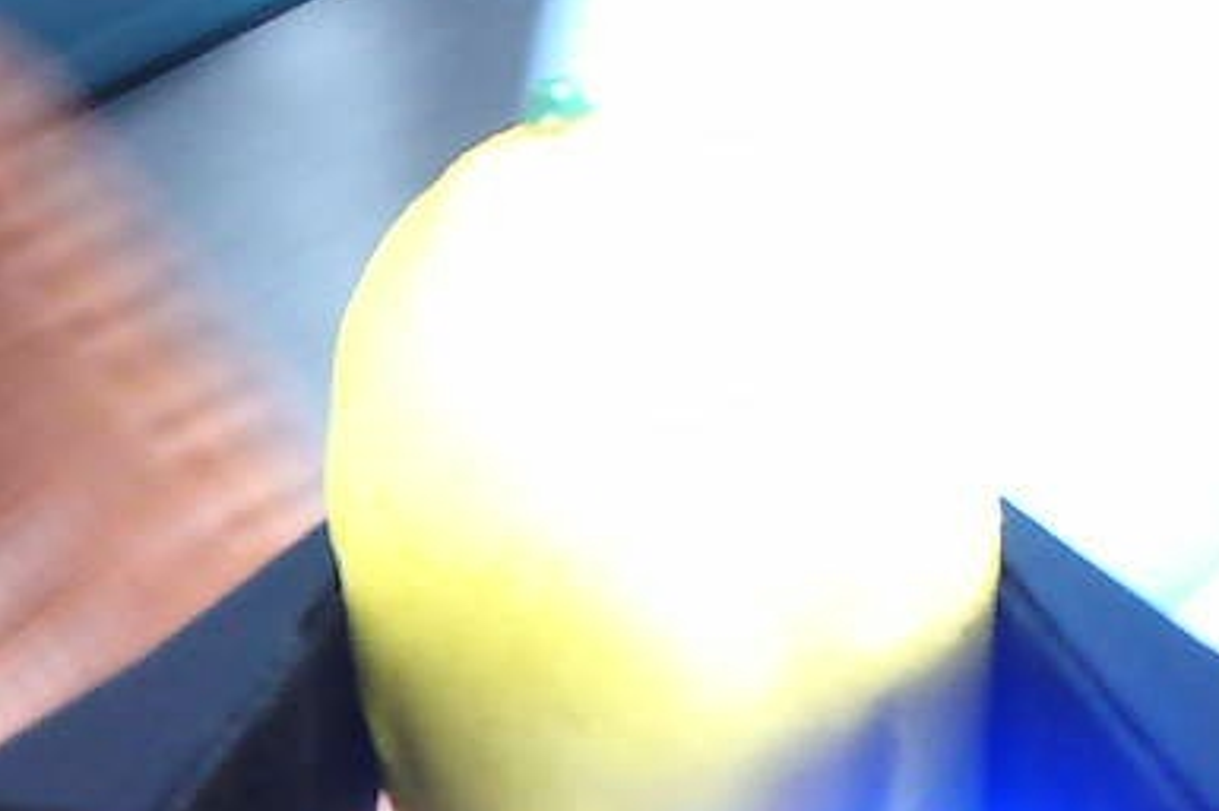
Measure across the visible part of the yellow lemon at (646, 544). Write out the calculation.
Real size ≈ 4.9 cm
Endpoints: (337, 544), (995, 544)
Apparent size = 995 − 337 = 658 px
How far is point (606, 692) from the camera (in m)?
0.10
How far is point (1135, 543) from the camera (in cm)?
38.8
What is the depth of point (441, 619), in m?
0.10
